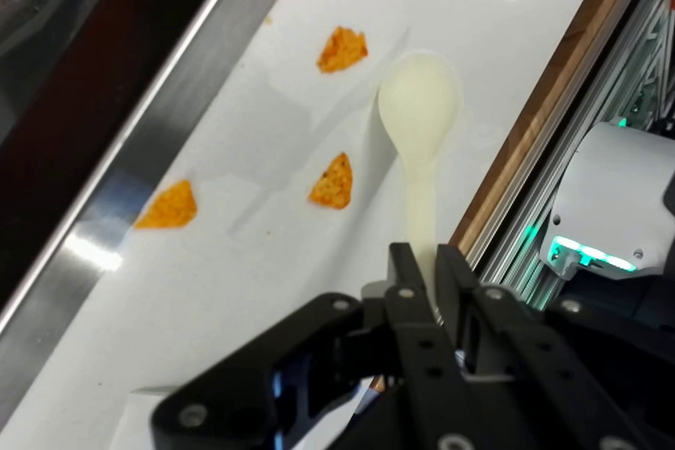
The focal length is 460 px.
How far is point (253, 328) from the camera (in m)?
0.199
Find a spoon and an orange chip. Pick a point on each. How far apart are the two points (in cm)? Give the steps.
Spoon: pixel (419, 100), depth ≈ 20.1 cm
Orange chip: pixel (330, 194), depth ≈ 20.5 cm
Gap in the image plane ≈ 5.6 cm
Depth gap = 20.5 − 20.1 = 0.4 cm
Distance = √(gap in the image plane² + depth gap²) = √(5.6² + 0.4²) = 5.6 cm
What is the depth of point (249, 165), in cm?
16.8
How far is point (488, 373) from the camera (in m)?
0.115
